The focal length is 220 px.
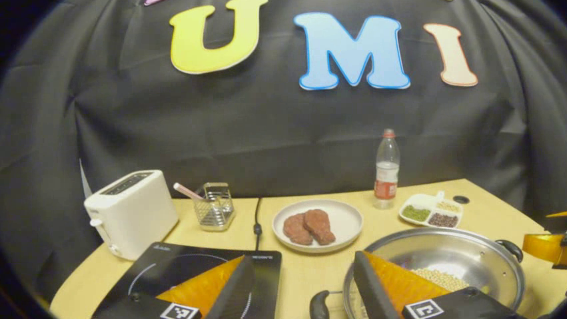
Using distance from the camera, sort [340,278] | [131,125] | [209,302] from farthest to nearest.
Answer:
[131,125] → [340,278] → [209,302]

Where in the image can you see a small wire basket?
(214,205)

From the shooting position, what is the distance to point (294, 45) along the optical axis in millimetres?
562

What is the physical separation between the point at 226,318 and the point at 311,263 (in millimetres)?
336

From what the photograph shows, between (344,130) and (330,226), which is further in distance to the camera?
(344,130)

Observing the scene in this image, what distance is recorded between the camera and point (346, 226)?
1.524 ft

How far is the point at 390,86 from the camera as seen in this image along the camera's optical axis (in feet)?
1.839

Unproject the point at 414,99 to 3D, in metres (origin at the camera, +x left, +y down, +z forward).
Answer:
(-0.409, -0.219, 0.553)

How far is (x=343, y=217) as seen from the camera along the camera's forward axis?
1.643 ft

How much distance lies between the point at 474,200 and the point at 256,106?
752mm

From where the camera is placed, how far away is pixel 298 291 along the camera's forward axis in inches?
11.69

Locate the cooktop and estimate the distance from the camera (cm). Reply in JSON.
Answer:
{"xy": [185, 265], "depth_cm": 30.0}

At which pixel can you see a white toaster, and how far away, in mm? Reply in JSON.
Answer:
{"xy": [132, 212], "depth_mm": 373}

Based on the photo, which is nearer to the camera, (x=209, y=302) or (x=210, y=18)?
(x=209, y=302)

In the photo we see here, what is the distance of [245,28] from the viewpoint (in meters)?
0.540

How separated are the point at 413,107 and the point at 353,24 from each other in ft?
1.194

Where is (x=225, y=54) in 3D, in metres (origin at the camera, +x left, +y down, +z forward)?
(0.182, -0.364, 0.563)

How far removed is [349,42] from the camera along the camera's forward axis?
21.53 inches

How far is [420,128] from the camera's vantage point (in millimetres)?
575

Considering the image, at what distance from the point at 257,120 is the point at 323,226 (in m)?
0.389
